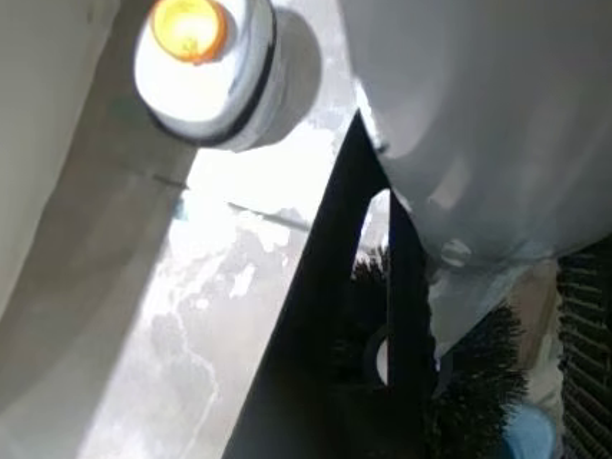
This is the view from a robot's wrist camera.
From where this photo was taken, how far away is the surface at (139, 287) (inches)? Roughly 27.1 inches
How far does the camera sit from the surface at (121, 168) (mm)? Roughly 685 millimeters
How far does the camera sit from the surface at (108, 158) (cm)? Roughly 68.5 centimeters
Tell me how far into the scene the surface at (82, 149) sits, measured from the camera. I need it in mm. Roughly 684 millimeters
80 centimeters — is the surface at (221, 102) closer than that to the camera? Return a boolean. True
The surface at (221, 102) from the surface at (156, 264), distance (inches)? Roughly 10.5 inches
